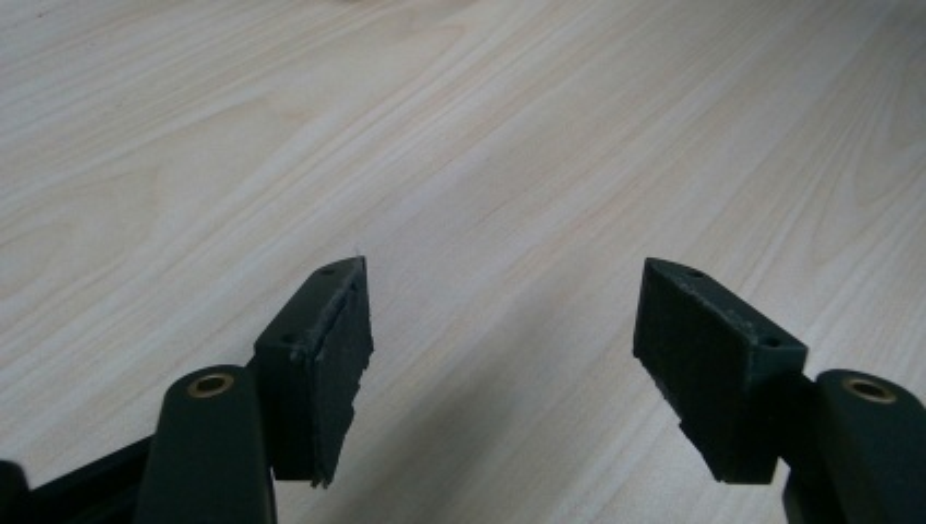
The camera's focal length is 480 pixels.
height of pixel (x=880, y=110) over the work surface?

About 0.0 inches.

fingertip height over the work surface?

About 1.5 inches.

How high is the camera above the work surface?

About 5.6 inches.

